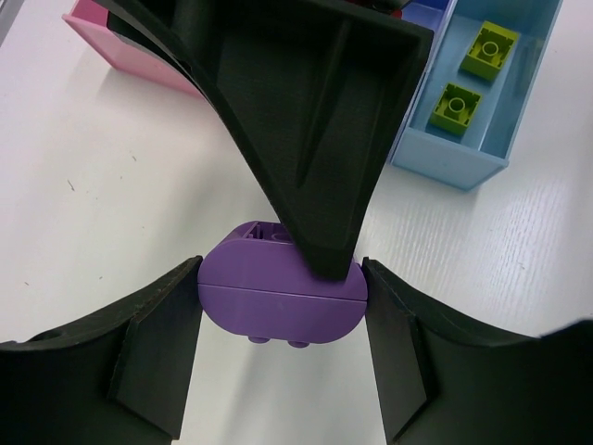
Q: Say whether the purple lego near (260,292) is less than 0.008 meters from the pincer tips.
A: no
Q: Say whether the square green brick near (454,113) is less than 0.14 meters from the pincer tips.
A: no
